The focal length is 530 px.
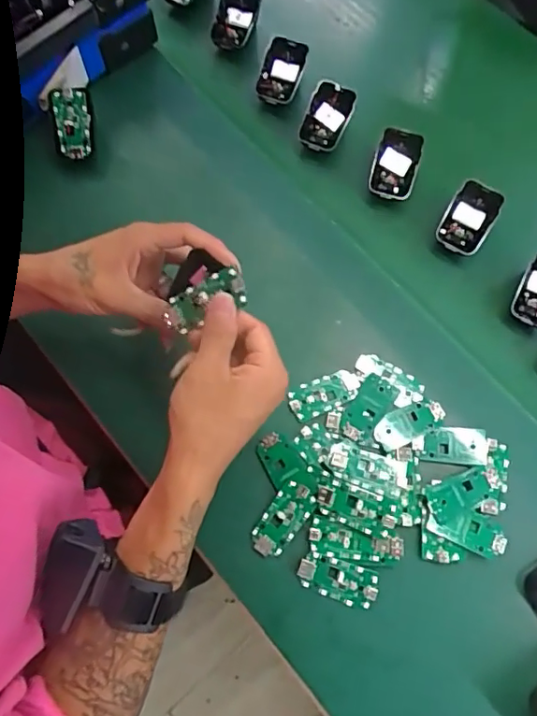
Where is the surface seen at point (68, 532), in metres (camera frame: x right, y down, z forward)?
(-0.129, 0.112, 0.344)

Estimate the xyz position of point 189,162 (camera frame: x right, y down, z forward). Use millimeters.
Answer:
(-86, -212, 578)

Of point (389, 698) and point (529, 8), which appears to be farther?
point (529, 8)

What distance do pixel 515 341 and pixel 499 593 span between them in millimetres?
224

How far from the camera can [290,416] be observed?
476mm

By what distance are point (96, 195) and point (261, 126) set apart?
19.4cm

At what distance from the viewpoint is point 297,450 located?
466 millimetres

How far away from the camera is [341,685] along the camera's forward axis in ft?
1.374

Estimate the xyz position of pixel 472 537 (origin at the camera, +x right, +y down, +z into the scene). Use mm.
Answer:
(168, 148, 439)

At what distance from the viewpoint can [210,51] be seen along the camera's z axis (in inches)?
24.19

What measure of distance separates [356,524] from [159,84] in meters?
0.509

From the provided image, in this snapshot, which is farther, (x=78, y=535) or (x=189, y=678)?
(x=189, y=678)

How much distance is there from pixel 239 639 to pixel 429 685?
72.5cm

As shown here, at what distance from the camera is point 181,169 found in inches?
22.57

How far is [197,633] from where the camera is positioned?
1.062m

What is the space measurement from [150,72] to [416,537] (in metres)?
0.555

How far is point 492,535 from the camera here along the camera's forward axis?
44.0 cm

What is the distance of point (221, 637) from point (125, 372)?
789 mm

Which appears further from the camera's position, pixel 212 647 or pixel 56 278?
pixel 212 647

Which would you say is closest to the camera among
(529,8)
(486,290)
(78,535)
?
(78,535)

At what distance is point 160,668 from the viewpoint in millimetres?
1047

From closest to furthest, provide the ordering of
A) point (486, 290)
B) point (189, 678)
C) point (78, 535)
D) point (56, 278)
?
point (78, 535), point (56, 278), point (486, 290), point (189, 678)

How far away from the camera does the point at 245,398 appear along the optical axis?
0.347 m
